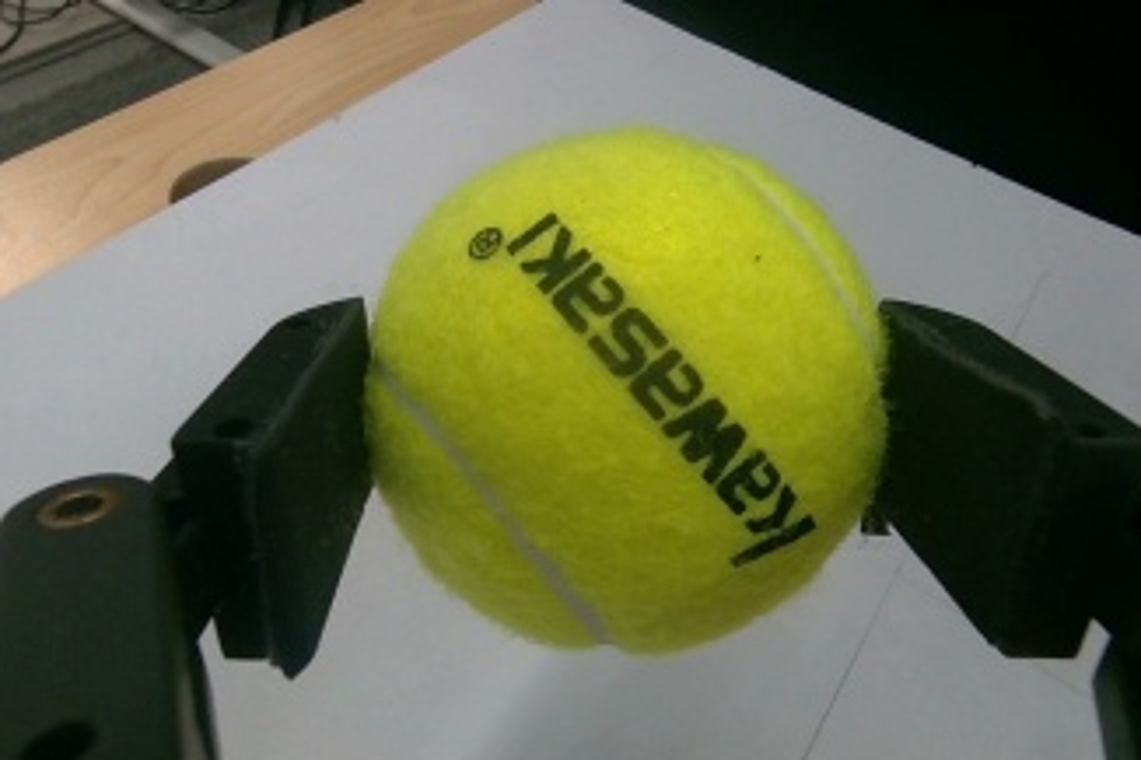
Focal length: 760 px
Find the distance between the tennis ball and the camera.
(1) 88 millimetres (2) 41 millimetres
(1) 88 millimetres
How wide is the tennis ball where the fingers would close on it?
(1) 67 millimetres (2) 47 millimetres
(1) 67 millimetres
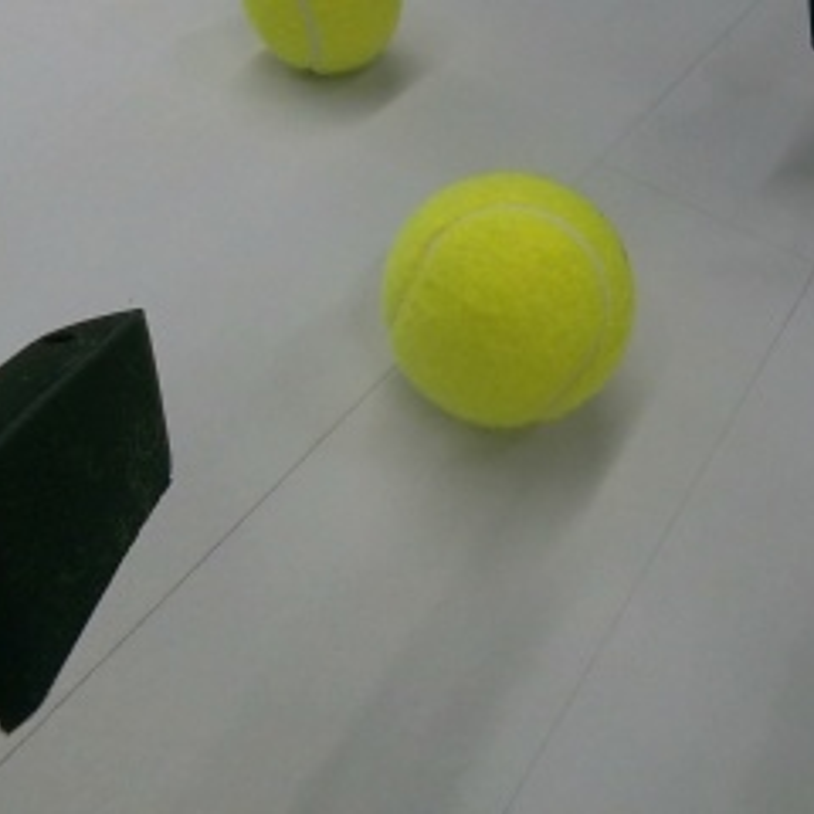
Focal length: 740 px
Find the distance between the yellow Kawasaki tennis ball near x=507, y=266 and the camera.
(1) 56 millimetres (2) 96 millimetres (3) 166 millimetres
(3) 166 millimetres
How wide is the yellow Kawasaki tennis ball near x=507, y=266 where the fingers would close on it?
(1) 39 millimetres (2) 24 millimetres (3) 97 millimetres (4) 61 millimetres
(4) 61 millimetres
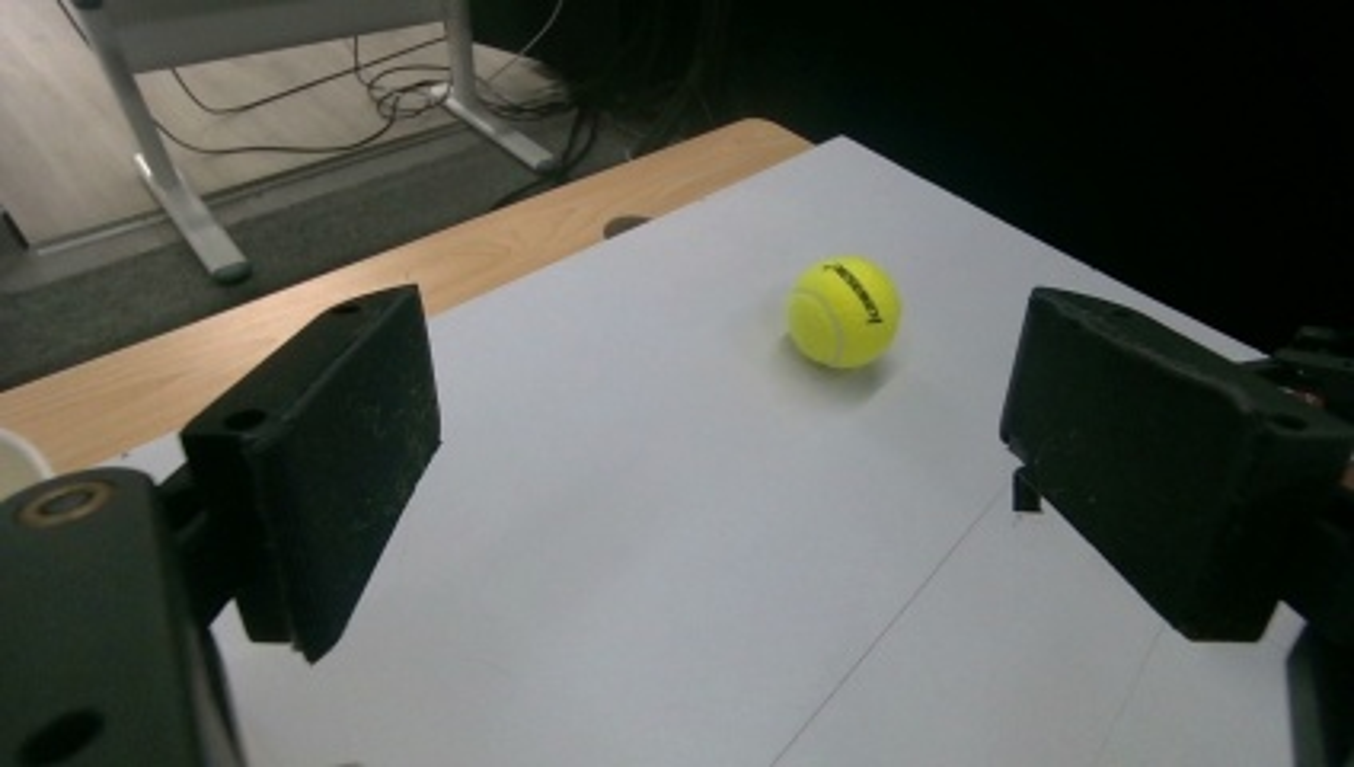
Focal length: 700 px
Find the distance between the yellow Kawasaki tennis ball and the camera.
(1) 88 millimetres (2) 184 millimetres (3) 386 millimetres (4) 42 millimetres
(3) 386 millimetres
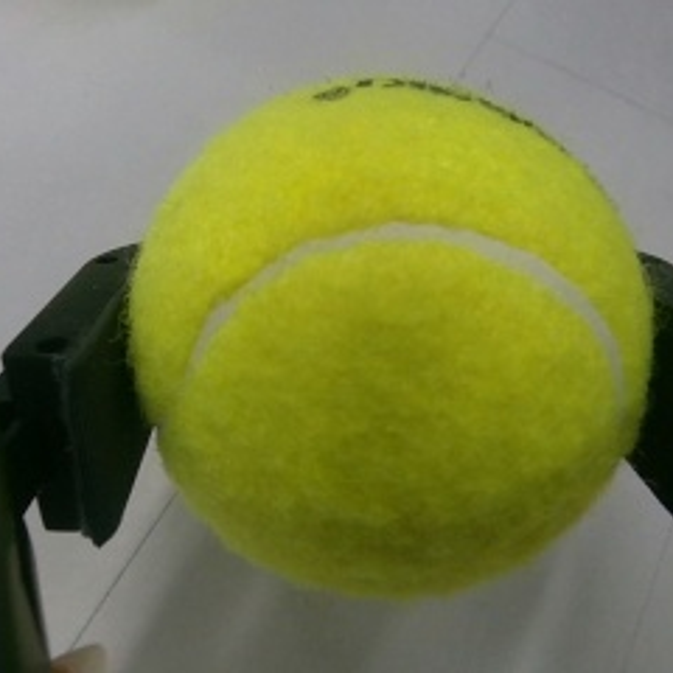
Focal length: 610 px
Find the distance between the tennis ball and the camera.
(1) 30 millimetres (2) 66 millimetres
(2) 66 millimetres
